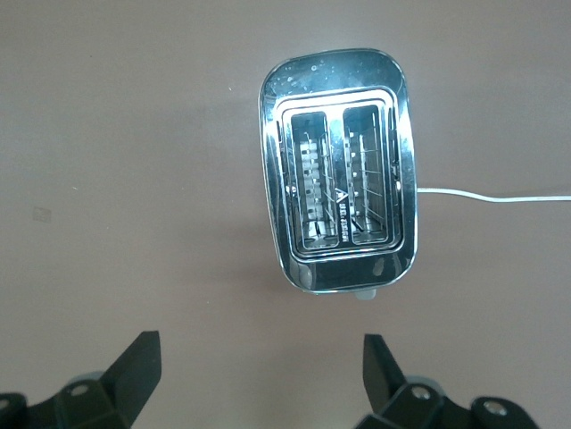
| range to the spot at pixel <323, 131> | 15.3 inches. |
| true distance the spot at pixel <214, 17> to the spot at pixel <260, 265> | 15.1 inches. |
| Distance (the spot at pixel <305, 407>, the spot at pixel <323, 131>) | 19.0 inches. |
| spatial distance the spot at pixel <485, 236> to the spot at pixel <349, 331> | 10.6 inches. |
